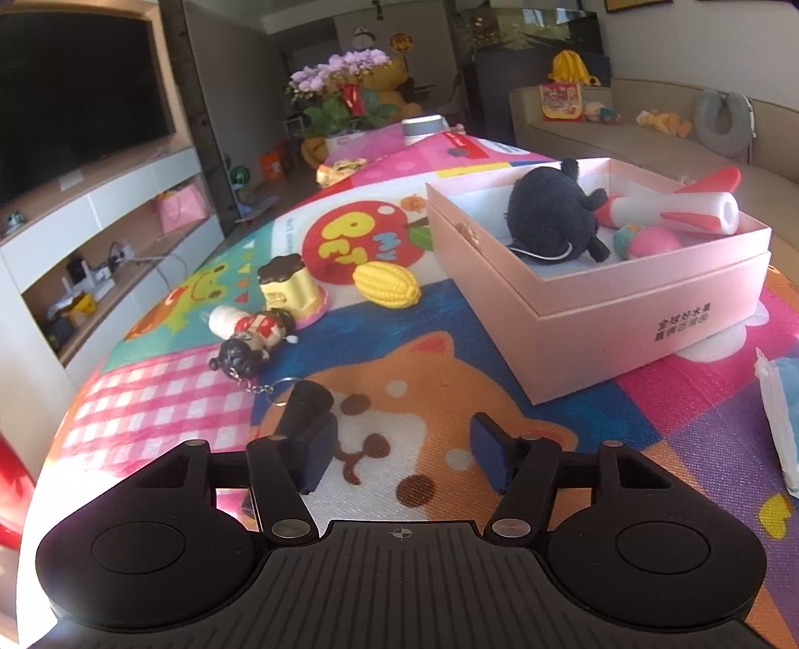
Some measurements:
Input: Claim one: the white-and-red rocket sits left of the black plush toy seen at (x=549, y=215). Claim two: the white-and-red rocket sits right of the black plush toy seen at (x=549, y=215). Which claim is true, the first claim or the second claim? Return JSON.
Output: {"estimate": "the second claim"}
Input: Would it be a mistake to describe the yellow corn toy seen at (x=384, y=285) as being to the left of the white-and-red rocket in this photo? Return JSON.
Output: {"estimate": "no"}
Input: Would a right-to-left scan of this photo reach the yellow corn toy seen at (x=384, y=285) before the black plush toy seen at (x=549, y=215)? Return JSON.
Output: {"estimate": "no"}
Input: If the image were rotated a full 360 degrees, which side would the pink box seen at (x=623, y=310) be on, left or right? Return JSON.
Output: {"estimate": "right"}
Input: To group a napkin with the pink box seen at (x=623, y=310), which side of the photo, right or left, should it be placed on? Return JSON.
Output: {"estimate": "right"}
